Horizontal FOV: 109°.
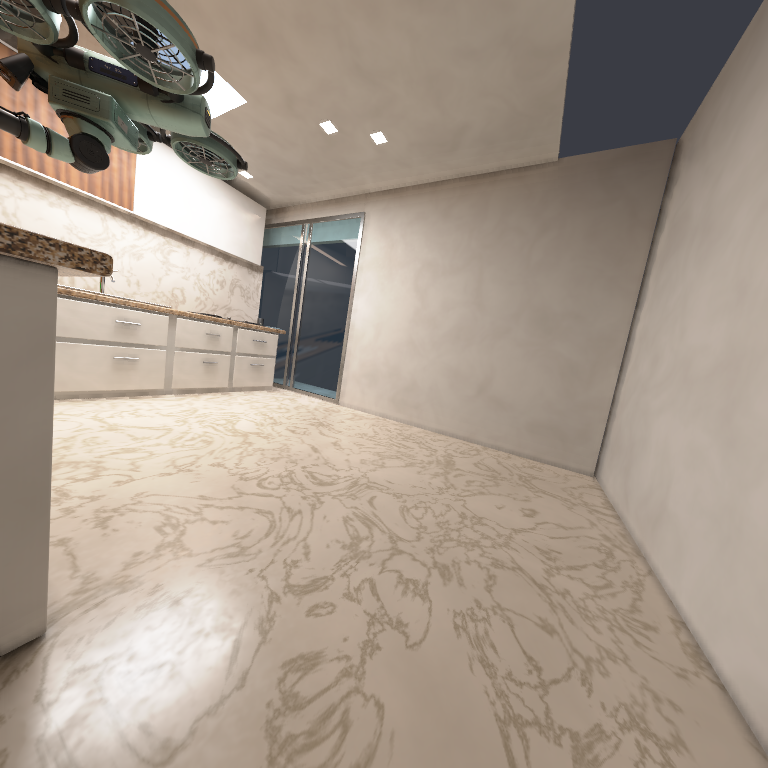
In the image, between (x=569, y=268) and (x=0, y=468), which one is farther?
(x=569, y=268)

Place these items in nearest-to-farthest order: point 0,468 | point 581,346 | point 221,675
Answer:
point 0,468 → point 221,675 → point 581,346

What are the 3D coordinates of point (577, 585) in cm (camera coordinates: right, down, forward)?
(76.6, 79.8, 108.4)

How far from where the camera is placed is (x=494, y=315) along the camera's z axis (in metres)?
2.80

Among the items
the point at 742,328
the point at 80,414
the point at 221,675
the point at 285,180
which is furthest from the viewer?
the point at 285,180

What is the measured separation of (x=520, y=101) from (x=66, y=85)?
2.60 m

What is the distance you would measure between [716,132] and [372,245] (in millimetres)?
2819

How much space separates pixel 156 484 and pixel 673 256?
327.7 centimetres

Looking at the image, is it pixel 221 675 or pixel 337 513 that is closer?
pixel 221 675

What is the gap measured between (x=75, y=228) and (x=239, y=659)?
389.7cm

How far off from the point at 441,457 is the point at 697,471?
147.1cm

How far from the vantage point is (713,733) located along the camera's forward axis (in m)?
0.66

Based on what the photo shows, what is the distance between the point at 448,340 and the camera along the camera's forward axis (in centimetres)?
302.9

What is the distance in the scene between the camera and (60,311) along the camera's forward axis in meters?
2.12

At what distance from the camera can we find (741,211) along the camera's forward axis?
1172 mm

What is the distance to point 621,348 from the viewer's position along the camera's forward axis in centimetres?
232.0

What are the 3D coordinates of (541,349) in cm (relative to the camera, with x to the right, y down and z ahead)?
(149.7, -32.8, 260.2)

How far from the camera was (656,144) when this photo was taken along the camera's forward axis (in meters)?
2.19

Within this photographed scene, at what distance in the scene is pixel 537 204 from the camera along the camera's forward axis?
259.8 cm

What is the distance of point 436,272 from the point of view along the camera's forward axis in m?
3.08

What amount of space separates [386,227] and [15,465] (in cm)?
359.8

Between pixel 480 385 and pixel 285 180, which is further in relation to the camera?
pixel 285 180

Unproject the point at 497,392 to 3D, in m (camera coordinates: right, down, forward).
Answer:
(1.159, 0.087, 2.795)
